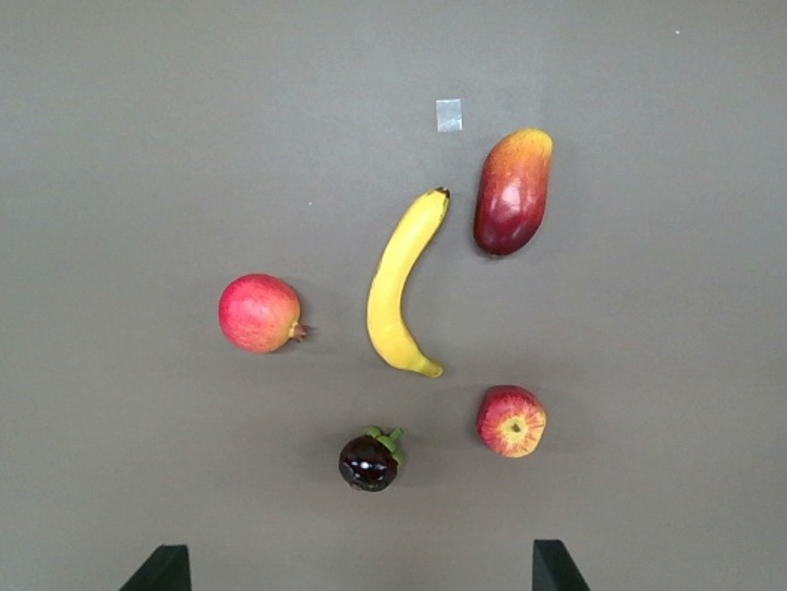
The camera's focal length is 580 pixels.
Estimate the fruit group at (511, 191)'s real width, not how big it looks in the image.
6.2 cm
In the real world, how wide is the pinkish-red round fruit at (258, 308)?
7.6 cm
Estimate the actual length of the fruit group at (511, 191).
11.3 cm
